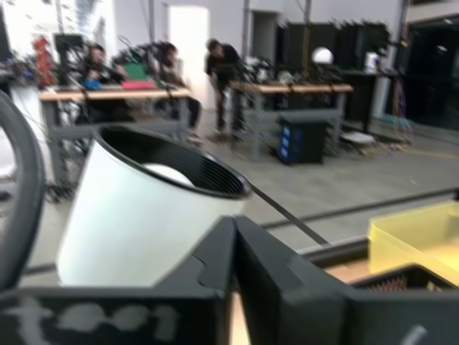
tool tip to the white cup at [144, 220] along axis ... 3.8 cm.
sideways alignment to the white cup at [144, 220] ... Left: 4.1 cm.
